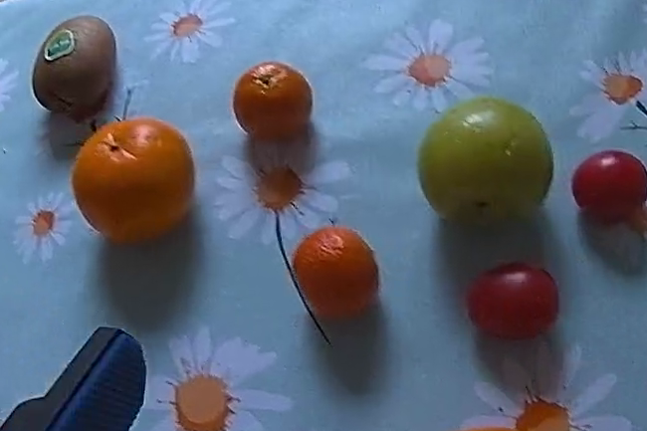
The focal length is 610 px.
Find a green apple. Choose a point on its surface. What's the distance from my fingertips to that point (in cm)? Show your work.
Where the fingertips would meet: pixel (400, 333), depth ≈ 12.9 cm
Green apple: pixel (485, 164), depth ≈ 22.1 cm
Forward = object depth − fingertip depth = 22.1 − 12.9 = 9.2 cm
Right of the fingertips ≈ 3.2 cm
Down from the fingertips ≈ -3.7 cm
Total distance = √(forward² + right² + down²) = √(9.2² + 3.2² + (-3.7)²) = 10.4 cm
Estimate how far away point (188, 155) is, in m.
0.256
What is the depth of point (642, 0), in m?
0.322
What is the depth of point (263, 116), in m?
0.271
